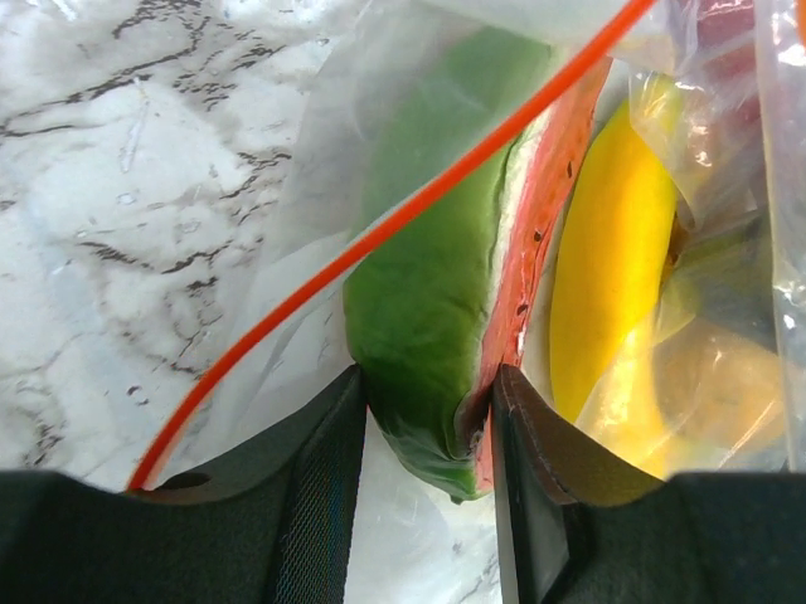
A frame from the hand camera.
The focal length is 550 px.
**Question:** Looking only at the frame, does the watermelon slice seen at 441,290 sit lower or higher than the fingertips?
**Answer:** Higher

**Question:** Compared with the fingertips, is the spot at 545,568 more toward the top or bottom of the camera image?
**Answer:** Bottom

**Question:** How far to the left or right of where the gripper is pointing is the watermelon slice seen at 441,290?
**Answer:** 4 mm right

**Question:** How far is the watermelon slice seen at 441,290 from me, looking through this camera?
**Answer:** Around 125 mm

